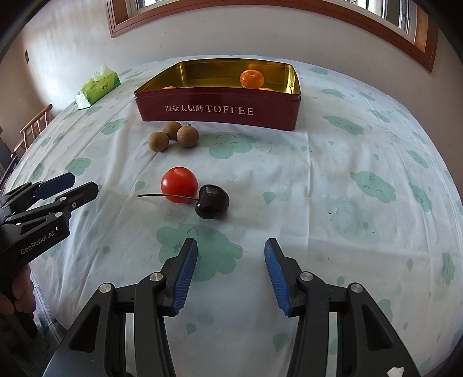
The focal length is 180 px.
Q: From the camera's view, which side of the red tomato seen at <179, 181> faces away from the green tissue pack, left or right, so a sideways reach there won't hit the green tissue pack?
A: right
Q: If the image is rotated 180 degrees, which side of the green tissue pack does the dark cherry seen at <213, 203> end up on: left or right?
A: left
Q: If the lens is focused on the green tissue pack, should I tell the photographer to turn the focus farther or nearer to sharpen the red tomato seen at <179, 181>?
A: nearer
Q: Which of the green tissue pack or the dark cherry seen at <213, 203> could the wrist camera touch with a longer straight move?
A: the green tissue pack
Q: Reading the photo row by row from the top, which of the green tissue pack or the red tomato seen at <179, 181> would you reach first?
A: the green tissue pack
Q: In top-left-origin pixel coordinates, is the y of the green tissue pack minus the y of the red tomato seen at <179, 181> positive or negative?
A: negative
